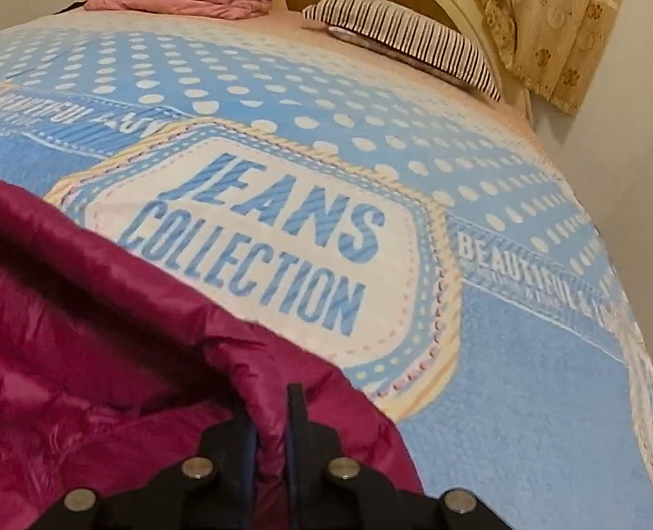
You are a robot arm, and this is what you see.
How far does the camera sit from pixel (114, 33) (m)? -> 0.616
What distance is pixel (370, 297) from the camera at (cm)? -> 27.0
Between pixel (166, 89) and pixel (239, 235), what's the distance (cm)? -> 30.0
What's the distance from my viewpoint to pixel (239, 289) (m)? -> 0.239
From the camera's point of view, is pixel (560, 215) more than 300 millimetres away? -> yep
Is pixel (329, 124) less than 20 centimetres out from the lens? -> nope
